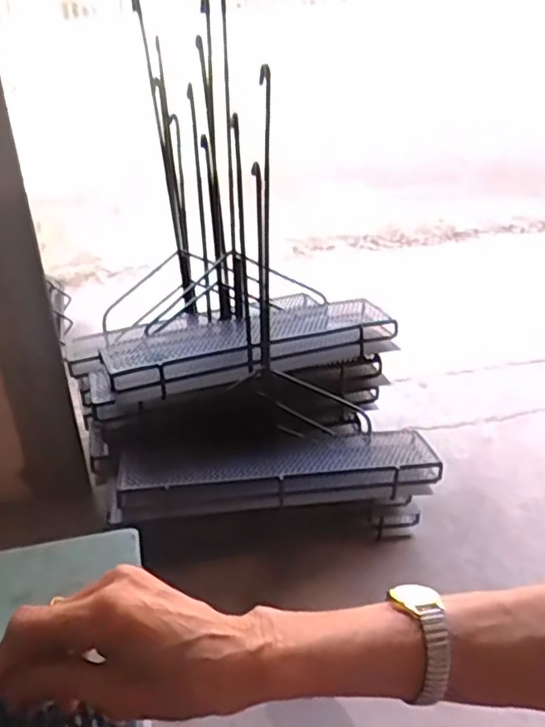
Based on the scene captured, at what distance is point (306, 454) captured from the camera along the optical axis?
1.323 m

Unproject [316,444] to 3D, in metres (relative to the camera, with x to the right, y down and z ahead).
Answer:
(0.092, 0.173, 1.379)

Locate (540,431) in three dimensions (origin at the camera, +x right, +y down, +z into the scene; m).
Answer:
(0.737, 0.188, 1.806)

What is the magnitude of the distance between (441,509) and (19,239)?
1.097m

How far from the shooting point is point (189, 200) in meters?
1.552

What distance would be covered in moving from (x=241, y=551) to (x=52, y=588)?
30.75 inches

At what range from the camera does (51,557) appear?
61.5cm

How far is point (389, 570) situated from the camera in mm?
1442

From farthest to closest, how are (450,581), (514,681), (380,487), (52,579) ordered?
1. (450,581)
2. (380,487)
3. (52,579)
4. (514,681)

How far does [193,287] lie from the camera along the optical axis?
5.537 ft

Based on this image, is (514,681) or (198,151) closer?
(514,681)

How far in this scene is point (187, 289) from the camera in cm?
170.7

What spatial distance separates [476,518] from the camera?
1532 millimetres

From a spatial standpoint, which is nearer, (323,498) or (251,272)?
(323,498)

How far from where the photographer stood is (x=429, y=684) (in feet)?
1.216

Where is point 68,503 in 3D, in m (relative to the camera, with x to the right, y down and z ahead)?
(-0.494, 0.340, 1.552)

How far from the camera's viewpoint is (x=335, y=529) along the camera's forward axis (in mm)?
1410

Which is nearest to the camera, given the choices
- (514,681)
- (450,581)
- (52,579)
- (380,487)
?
(514,681)

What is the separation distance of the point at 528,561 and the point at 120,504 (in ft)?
2.998

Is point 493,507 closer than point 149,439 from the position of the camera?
No

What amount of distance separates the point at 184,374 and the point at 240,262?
0.323 m

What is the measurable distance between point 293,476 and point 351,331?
1.222 ft

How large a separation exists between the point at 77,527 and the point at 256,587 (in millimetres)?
492
